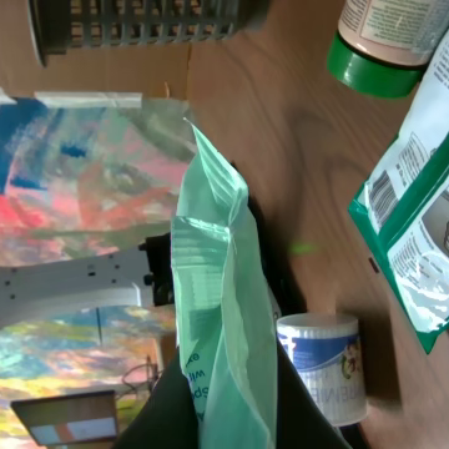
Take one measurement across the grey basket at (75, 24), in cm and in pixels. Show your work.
Actual size ≈ 23.6 cm
Opposite edges: (34, 33), (233, 33)
Size in the image = 233 − 34 = 199 px
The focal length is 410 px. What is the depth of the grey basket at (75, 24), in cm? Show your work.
Distance = focal length × actual size ÷ size in the image = 410 × 23.6 ÷ 199 = 48.6 cm
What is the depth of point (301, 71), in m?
0.449
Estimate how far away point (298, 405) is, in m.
0.062
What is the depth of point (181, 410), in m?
0.061
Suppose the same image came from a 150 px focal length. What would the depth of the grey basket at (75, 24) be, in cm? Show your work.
Distance = focal length × actual size ÷ size in the image = 150 × 23.6 ÷ 199 = 17.8 cm
